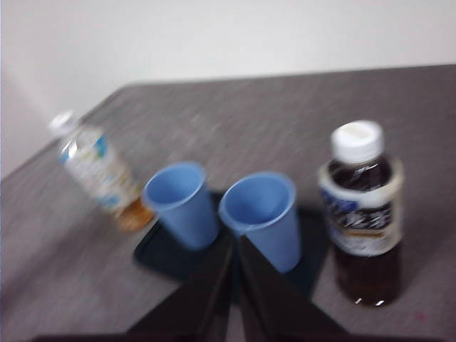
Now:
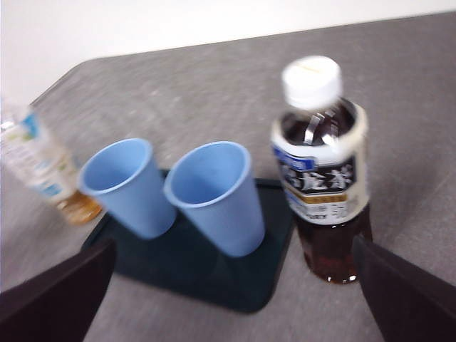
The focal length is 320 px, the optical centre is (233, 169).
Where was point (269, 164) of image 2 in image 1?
[303, 193]
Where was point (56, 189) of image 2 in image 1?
[115, 200]
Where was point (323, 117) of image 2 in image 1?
[365, 169]
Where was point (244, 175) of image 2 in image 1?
[290, 206]
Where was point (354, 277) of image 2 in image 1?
[382, 302]
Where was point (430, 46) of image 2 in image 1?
[454, 96]
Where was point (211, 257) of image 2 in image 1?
hidden
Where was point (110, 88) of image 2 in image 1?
[154, 111]
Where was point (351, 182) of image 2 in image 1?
[387, 220]
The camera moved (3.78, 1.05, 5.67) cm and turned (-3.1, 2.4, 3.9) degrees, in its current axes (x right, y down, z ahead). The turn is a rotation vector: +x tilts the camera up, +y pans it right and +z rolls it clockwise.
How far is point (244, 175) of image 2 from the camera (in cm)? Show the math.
Same point in image 1: (290, 206)
Lens distortion: small
Without the rotation = (290, 206) rotated by (3.1, -2.4, -3.9) degrees = (278, 185)
Parallax in x = 278 − 244 = 34 px
Pixels from centre = 278 − 233 = 45 px
Depth = (focal length × move right − pixels from centre × move ahead) ÷ parallax = (320 × 3.78 − 45 × 5.67) ÷ 34 = (1209.6 − 255.15) ÷ 34 = 954.45 ÷ 34 = 28.1 cm
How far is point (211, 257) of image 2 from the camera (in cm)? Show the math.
Same point in image 1: hidden, so can't triangulate
Estimated depth ≈ 35.6 cm
